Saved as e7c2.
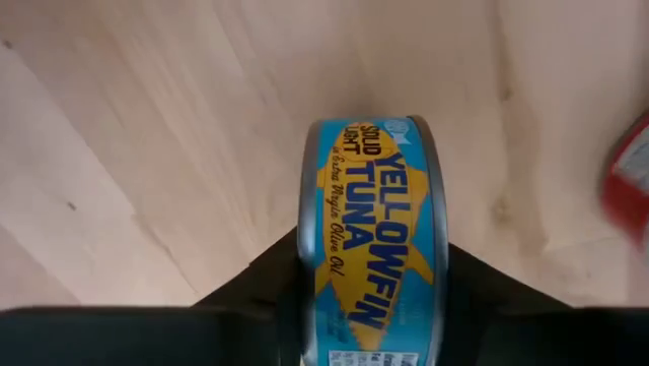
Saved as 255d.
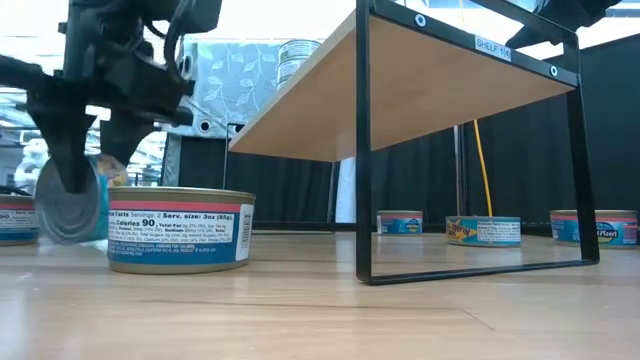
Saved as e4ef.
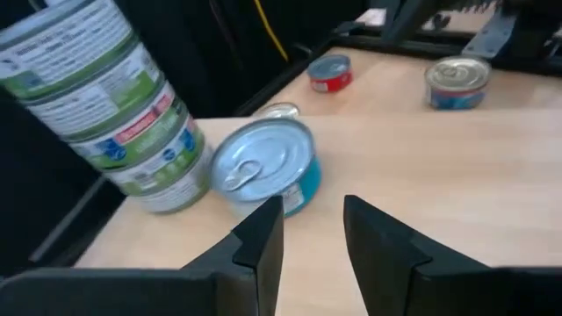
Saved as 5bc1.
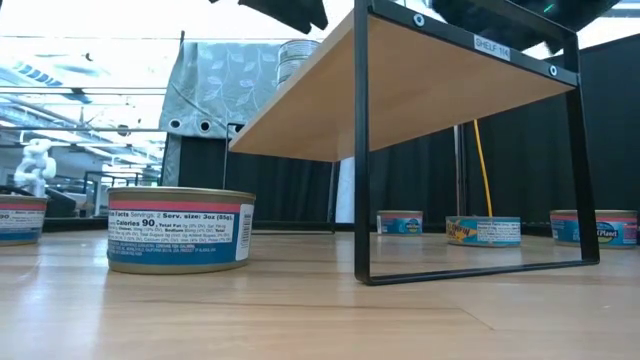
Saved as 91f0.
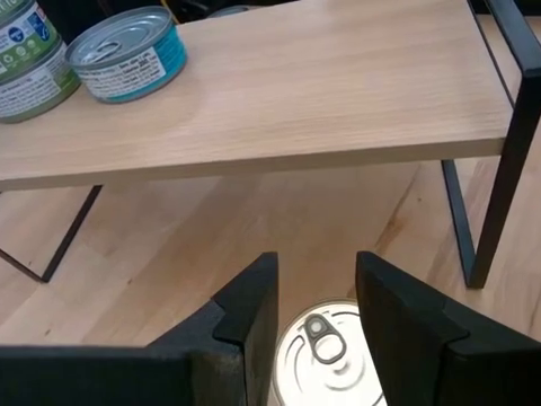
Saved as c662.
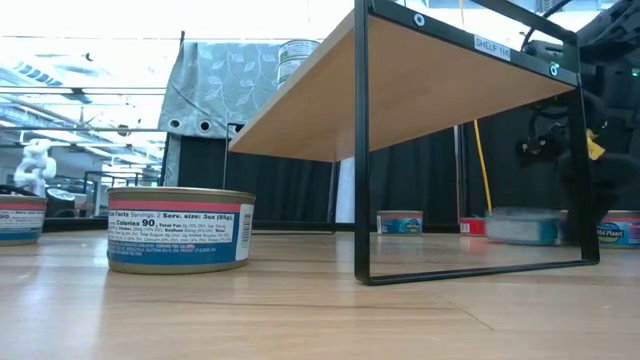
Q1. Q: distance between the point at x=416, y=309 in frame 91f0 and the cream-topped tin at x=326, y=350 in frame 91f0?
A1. 17.2 cm

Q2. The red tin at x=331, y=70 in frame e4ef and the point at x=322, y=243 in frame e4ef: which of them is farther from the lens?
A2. The red tin at x=331, y=70 in frame e4ef

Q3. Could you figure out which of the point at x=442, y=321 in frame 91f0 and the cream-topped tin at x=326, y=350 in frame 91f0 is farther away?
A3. The cream-topped tin at x=326, y=350 in frame 91f0

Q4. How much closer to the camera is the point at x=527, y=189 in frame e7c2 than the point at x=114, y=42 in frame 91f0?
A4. 12.3 cm

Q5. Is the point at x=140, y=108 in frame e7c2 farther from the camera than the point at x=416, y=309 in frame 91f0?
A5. Yep

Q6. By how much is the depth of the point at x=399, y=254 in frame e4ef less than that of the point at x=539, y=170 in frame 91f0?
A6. 25.4 cm

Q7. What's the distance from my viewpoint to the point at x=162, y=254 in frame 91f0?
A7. 36.3 cm

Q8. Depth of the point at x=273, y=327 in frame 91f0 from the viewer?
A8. 9.2 cm

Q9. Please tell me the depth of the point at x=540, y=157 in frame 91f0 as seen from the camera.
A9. 32.6 cm

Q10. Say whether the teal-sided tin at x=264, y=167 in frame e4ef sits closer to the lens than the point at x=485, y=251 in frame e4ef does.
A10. Nope

